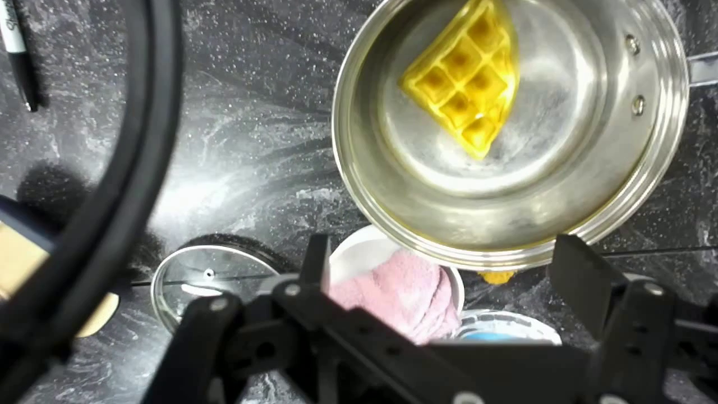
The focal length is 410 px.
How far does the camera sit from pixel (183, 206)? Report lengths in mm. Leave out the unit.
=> 392
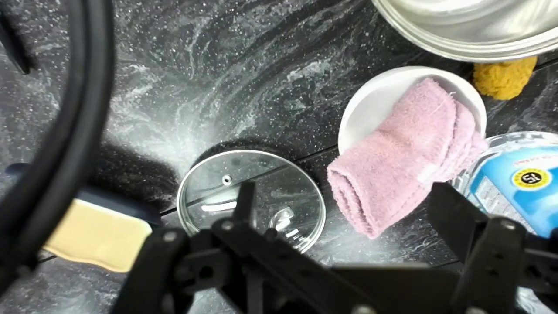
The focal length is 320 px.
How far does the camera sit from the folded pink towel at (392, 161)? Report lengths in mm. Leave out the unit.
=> 280
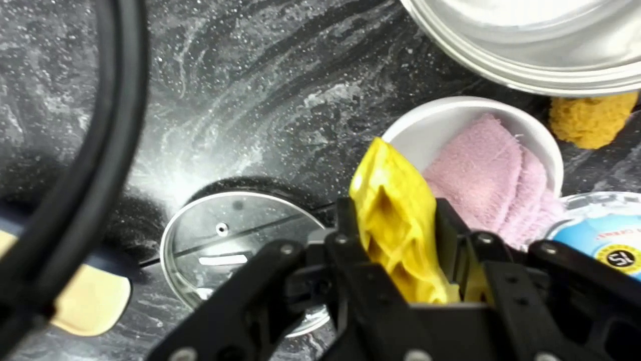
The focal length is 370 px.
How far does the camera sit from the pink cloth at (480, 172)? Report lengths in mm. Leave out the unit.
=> 240
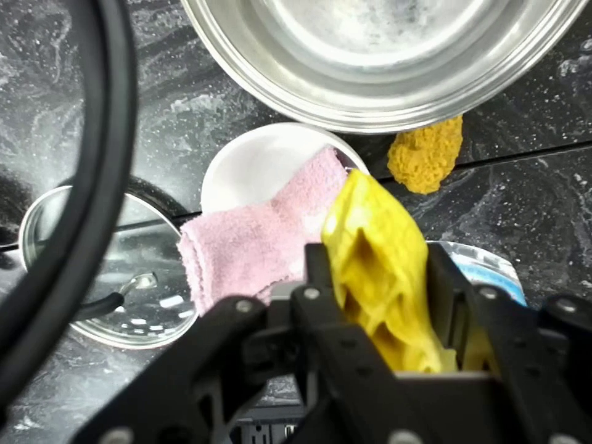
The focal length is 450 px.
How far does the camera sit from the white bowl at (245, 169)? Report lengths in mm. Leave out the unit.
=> 317
